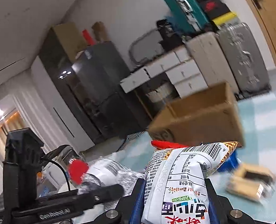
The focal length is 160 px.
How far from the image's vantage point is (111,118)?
9.732 ft

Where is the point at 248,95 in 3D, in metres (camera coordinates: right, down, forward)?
(1.187, -0.242, 1.508)

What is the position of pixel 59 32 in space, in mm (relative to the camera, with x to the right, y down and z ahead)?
(-1662, -1681, 2800)

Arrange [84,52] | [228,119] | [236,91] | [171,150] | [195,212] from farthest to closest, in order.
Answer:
1. [84,52]
2. [236,91]
3. [228,119]
4. [171,150]
5. [195,212]

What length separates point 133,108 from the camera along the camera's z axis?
2.633 meters

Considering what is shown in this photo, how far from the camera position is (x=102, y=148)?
3.281m

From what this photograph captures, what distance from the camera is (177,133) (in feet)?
1.248

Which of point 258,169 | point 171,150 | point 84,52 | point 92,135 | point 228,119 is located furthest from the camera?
point 92,135

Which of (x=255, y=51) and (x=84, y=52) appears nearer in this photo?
(x=255, y=51)

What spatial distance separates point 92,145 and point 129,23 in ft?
8.937

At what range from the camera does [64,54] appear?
286.8cm

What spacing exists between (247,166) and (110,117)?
282.1 centimetres

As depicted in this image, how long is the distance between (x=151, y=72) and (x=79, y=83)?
5.257ft

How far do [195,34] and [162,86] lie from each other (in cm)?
84.0

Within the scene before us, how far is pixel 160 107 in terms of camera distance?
7.663 feet

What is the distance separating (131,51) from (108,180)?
2.754 metres

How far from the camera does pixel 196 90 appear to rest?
1.900m

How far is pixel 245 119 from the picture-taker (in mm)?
395

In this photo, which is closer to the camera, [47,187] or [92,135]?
[47,187]

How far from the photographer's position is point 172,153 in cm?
12.9

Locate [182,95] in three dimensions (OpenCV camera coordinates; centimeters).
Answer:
(56.1, -22.5, 205.5)

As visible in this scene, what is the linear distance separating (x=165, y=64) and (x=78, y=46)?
2.036 metres

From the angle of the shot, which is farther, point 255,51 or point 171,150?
point 255,51
